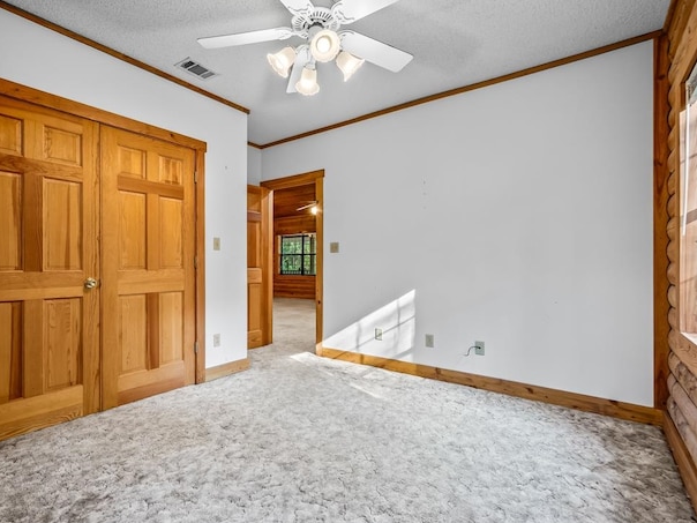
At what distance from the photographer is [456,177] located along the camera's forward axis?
129 inches

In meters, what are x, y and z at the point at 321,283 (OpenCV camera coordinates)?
(-0.32, 0.25, 4.22)

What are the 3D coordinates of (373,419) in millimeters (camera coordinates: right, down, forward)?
(171, 1091, 2514)

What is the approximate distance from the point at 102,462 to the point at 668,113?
13.1 feet

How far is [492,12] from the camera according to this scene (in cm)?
226

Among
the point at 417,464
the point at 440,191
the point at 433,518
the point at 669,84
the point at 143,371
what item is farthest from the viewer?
the point at 440,191

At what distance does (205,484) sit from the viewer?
70.3 inches

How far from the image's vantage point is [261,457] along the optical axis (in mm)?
2022

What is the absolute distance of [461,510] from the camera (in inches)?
63.5

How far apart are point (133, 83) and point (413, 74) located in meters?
2.23

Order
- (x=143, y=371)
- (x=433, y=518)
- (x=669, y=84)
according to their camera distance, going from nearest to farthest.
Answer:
(x=433, y=518), (x=669, y=84), (x=143, y=371)

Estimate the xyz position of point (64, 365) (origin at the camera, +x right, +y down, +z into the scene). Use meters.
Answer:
(-1.92, 0.70, 2.44)

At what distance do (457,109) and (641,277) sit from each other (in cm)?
196

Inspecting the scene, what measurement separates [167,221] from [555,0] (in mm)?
3115

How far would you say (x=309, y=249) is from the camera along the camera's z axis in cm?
1122

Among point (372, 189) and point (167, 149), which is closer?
point (167, 149)

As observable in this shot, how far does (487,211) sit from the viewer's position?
3.11m

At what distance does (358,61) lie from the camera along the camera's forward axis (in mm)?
2054

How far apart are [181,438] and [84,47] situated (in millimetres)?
2728

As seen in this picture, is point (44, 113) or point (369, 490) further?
point (44, 113)

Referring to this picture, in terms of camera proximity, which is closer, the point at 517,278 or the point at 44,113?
the point at 44,113

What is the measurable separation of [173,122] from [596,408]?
13.0 ft

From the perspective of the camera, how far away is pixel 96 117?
8.43 feet
